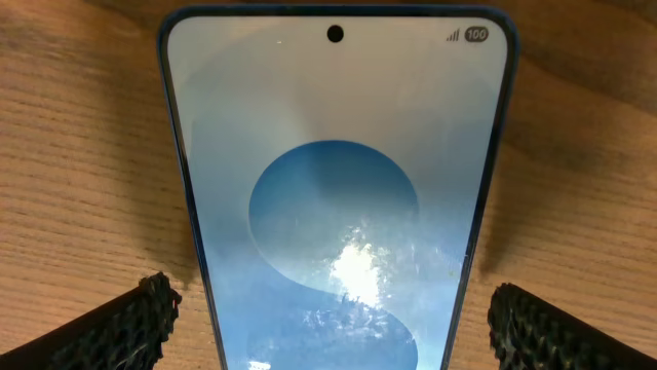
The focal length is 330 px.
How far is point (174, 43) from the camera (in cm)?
7.1
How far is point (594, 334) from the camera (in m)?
0.067
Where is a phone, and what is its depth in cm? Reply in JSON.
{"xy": [339, 101], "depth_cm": 7.5}
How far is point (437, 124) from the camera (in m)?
0.077
